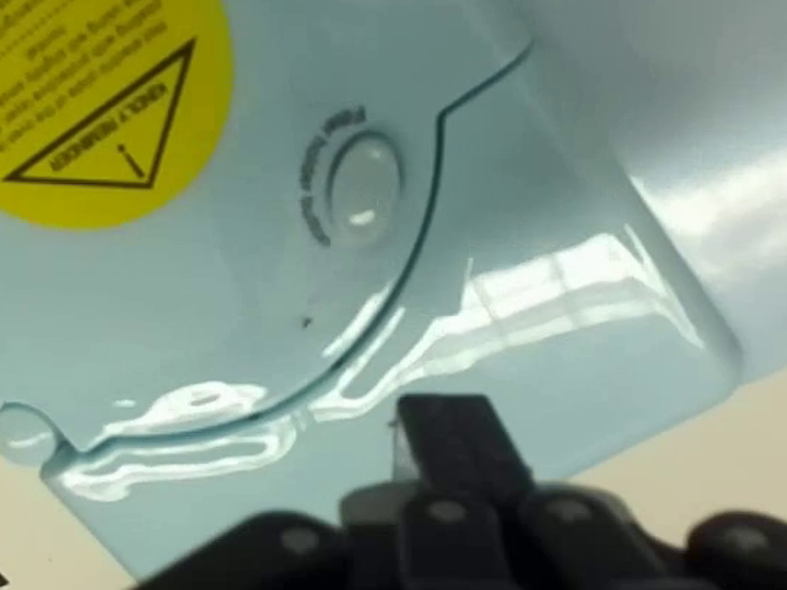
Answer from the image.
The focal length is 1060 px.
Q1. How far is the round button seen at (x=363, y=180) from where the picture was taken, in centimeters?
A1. 19.3 cm

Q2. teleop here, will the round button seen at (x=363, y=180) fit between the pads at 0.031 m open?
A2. Yep

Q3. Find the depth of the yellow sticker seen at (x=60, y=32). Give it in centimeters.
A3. 19.0 cm

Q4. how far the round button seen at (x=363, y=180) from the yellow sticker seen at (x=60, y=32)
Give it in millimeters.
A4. 60 mm

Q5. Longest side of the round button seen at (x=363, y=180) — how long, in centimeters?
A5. 2.0 cm

